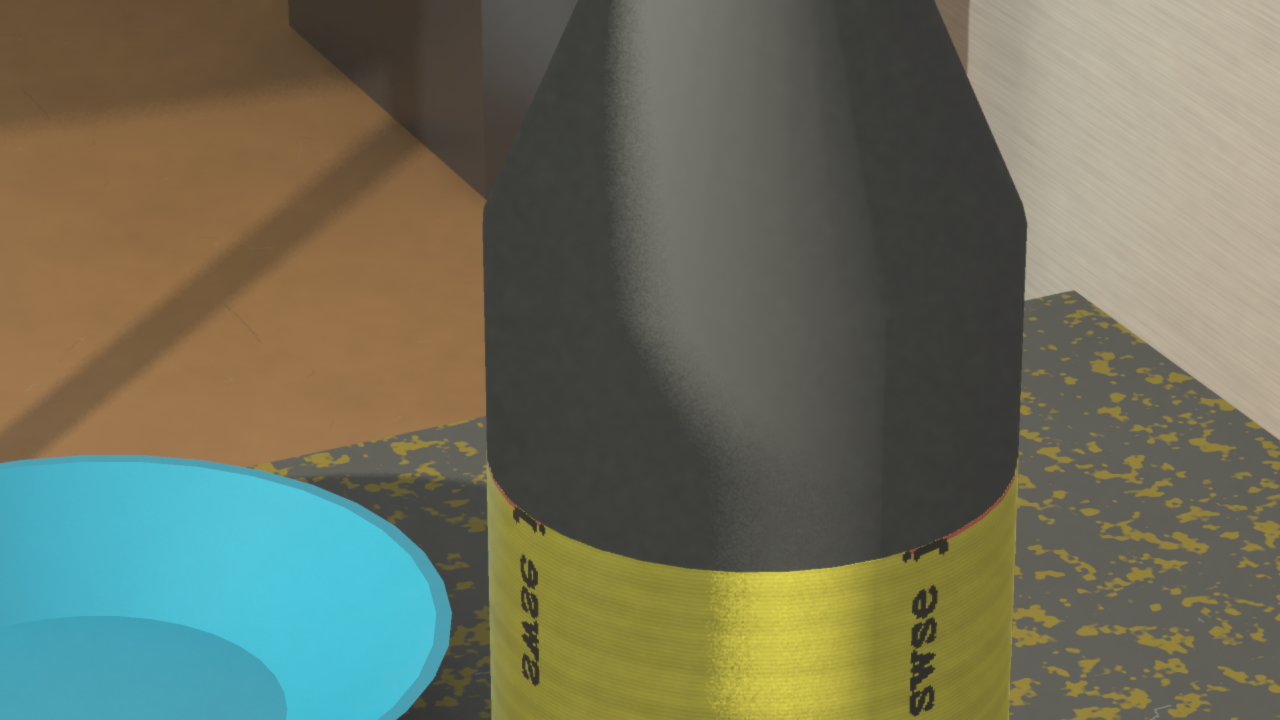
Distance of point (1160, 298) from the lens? Around 2.14 metres
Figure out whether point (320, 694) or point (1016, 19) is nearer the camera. Point (320, 694)
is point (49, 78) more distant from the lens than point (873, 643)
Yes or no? Yes
